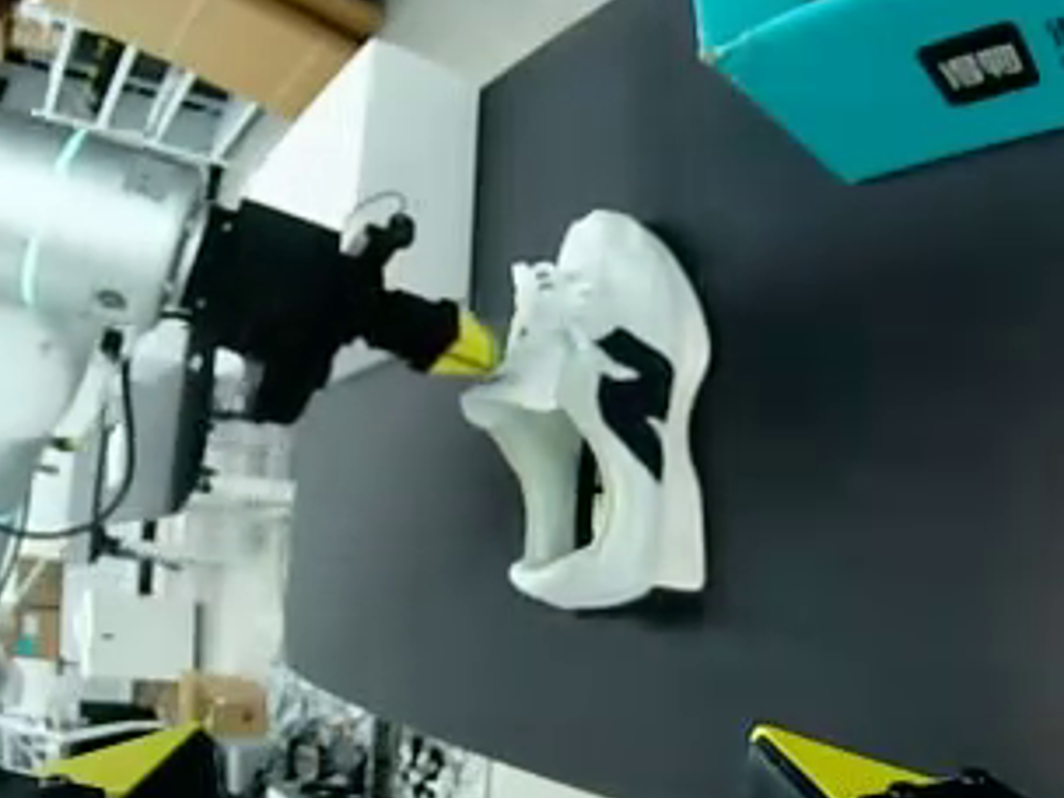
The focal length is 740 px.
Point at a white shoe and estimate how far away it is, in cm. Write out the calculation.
Position in the image: (607, 351)
Opposite edges: (467, 407), (691, 411)
Size in pixels = √((691 - 467)² + (411 - 407)²) = 224 px
Real size ≈ 14.9 cm
Depth = focal length · real size / size in pixels = 740 · 14.9 / 224 = 49.2 cm
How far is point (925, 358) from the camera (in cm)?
36.1
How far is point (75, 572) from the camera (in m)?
3.836
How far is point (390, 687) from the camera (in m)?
0.759
